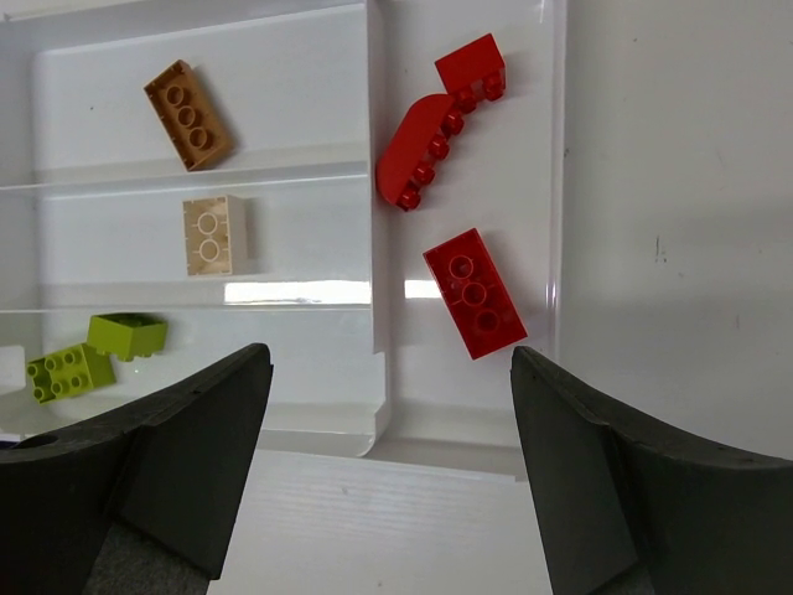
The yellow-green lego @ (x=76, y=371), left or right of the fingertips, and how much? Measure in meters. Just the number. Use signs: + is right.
-0.213
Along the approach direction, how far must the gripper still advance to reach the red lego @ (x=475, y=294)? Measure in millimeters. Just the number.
86
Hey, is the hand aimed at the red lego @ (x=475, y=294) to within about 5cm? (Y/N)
N
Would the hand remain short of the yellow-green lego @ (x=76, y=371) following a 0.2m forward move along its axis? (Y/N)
N
